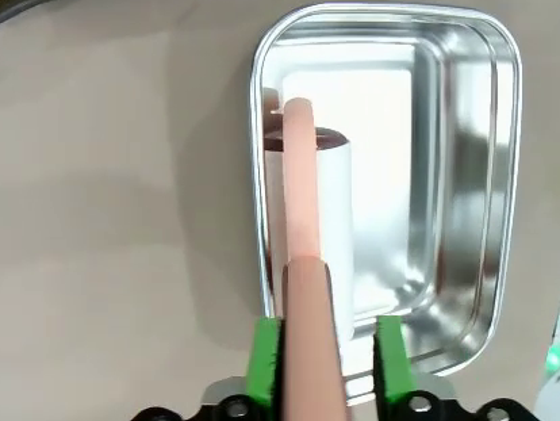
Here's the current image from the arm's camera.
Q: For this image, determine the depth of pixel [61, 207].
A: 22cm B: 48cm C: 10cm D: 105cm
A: A
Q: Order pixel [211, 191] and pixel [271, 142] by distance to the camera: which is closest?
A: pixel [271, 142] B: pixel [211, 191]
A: A
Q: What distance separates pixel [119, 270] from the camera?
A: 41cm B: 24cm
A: B
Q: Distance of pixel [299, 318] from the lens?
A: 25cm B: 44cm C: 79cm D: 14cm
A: D
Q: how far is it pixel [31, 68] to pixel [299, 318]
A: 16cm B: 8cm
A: A
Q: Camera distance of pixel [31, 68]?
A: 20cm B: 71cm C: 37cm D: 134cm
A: A
